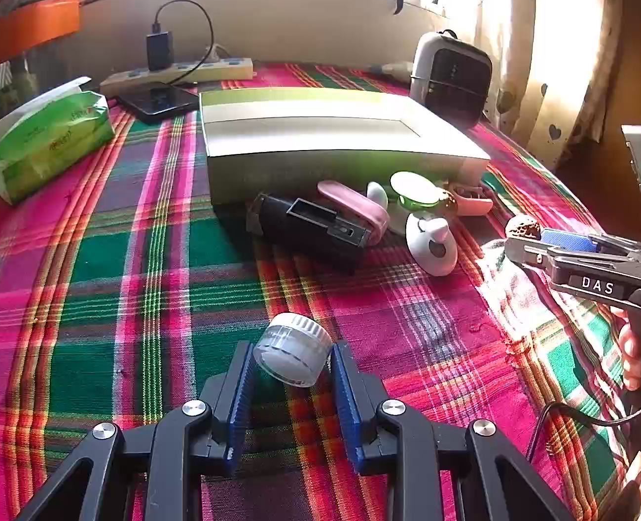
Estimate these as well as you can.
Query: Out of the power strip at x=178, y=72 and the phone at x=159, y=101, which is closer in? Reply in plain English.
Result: The phone is nearer the lens.
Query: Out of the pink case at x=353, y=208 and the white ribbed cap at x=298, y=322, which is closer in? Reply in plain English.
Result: The white ribbed cap is nearer the lens.
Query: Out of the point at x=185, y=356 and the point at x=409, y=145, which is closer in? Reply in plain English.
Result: The point at x=185, y=356 is nearer the lens.
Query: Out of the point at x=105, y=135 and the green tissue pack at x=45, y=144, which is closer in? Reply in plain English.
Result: The green tissue pack at x=45, y=144 is nearer the lens.
